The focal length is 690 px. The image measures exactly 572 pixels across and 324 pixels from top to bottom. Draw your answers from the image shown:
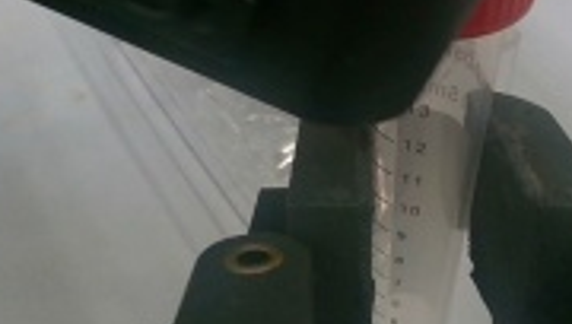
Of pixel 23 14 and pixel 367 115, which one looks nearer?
pixel 367 115

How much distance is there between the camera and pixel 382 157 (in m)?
0.08

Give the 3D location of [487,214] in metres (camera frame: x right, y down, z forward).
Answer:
(0.025, 0.007, 0.084)

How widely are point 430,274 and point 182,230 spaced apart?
0.528 ft

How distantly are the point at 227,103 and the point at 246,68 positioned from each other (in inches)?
8.26

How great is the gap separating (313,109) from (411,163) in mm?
18

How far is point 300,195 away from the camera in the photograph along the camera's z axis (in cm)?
7.4

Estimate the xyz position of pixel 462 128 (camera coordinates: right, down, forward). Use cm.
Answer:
(2.0, -0.4, 7.7)

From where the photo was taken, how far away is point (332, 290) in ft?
0.25

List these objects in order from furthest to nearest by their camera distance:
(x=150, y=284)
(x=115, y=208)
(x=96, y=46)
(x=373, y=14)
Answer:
(x=96, y=46), (x=115, y=208), (x=150, y=284), (x=373, y=14)

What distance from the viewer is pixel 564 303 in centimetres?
7.4

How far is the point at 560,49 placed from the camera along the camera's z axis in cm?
27.1

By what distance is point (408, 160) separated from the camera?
7.9 centimetres

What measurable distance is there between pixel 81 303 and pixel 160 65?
10.6 centimetres

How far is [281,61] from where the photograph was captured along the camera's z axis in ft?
0.21

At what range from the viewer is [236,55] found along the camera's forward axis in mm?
67

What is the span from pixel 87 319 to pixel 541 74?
18.8cm

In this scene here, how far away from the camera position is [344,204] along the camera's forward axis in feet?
0.24

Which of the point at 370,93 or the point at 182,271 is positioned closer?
the point at 370,93

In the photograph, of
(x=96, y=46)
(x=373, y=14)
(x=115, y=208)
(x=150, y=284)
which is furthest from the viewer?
(x=96, y=46)

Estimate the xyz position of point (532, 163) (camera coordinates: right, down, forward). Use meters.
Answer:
(0.028, 0.000, 0.077)

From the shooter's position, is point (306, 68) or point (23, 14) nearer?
point (306, 68)
